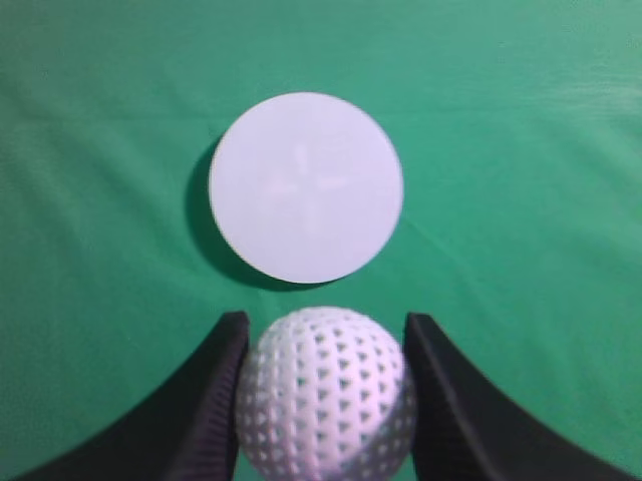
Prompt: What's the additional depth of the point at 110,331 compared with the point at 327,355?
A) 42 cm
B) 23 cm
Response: B

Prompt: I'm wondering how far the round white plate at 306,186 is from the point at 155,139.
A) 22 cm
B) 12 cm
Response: B

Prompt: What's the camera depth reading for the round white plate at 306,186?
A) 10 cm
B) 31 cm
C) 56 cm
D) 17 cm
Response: B

